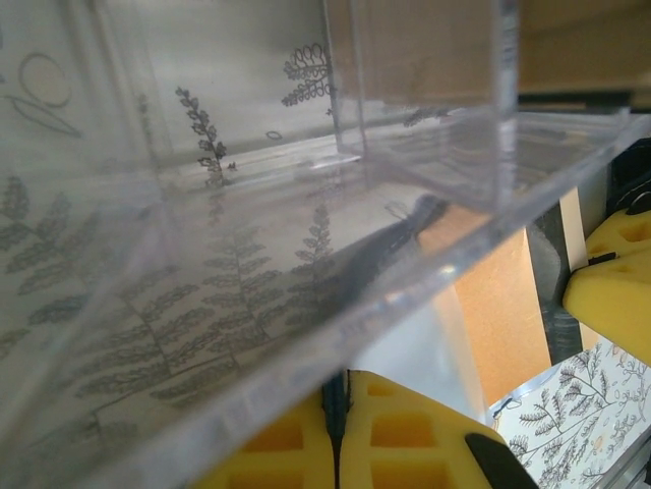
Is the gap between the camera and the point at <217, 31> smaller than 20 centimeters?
yes
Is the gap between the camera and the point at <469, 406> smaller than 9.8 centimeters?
no
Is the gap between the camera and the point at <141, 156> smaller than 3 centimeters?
no
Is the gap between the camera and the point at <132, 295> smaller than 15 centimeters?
yes
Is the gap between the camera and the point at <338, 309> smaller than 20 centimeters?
yes
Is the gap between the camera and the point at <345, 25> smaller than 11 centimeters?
yes
